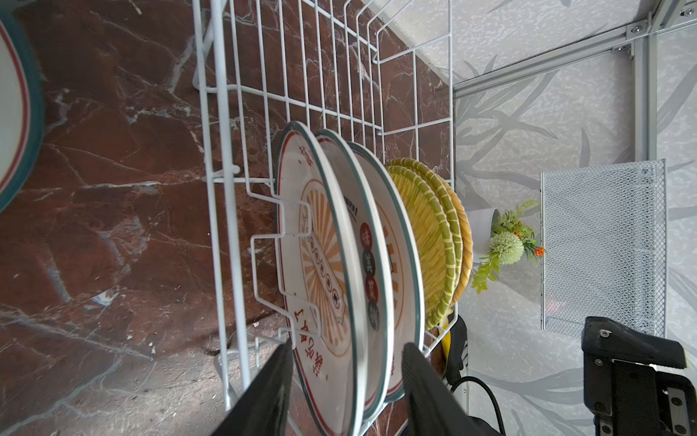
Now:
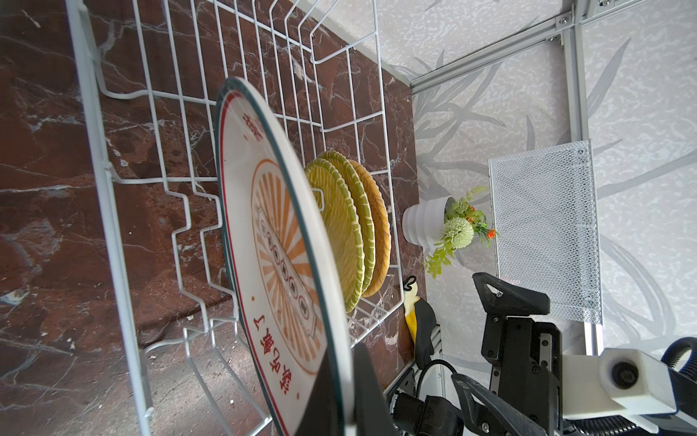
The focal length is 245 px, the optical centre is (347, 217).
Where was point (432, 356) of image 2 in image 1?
[462, 372]
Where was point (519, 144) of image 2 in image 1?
[571, 158]
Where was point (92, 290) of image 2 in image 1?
[172, 293]
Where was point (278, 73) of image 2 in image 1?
[347, 72]
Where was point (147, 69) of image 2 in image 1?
[237, 62]
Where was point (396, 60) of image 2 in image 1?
[444, 63]
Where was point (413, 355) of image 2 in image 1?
[444, 369]
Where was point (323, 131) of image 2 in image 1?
[383, 134]
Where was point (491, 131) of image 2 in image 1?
[540, 143]
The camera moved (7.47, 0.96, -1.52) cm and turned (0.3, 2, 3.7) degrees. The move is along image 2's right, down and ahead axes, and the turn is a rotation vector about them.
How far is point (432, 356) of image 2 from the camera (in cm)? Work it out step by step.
Match in image 1: (462, 372)
Lens distortion: small, but non-square pixels can throw off triangulation
Estimated depth ≈ 73.1 cm
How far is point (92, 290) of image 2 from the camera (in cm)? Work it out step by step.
Match in image 1: (172, 293)
Lens distortion: small
Without the rotation = (172, 293) rotated by (-0.3, -2, -3.7) degrees = (164, 308)
Parallax in x = 164 − 92 = 72 px
Pixels from centre = 164 − 347 = -183 px
Depth = (focal length × move right − pixels from centre × move ahead) ÷ parallax = (245 × 7.47 − (-183) × (-1.52)) ÷ 72 = (1830.15 − 278.16) ÷ 72 = 1551.99 ÷ 72 = 21.6 cm
